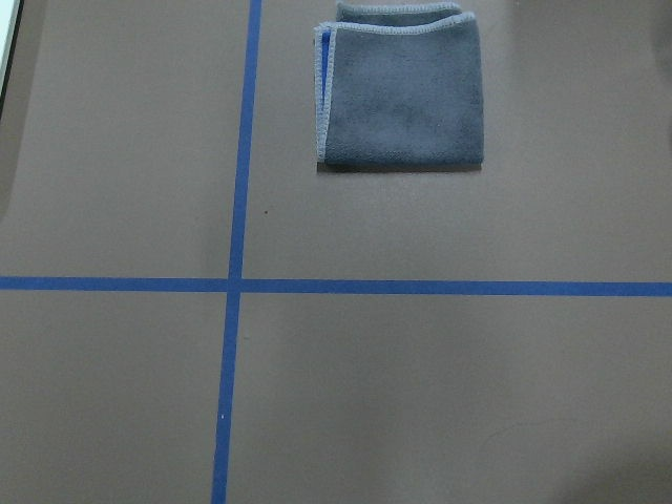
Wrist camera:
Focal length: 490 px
The spot at pixel (247, 448) — depth?
1) 60.6 cm 2) 33.6 cm
-> 2
How far away from the viewer does the spot at pixel (106, 18) sit?
1) 78.6 cm 2) 148.5 cm 3) 41.7 cm
-> 3
distance camera the spot at pixel (457, 35)
1) 70.9 cm 2) 132.3 cm 3) 20.4 cm 4) 38.0 cm
-> 4
Tell me the distance between the spot at pixel (106, 18) and the spot at pixel (457, 35).
1) 29.6 cm 2) 64.5 cm
-> 1
What's the range from the camera to the spot at pixel (435, 68)?
1) 24.0 cm 2) 15.3 cm 3) 37.7 cm
-> 3
What's the range from the camera to the spot at pixel (194, 132)?
1) 38.9 cm 2) 80.3 cm 3) 166.0 cm
-> 1
the depth at the spot at pixel (445, 383)?
1) 5.5 cm 2) 33.8 cm 3) 10.1 cm 4) 18.5 cm
-> 2
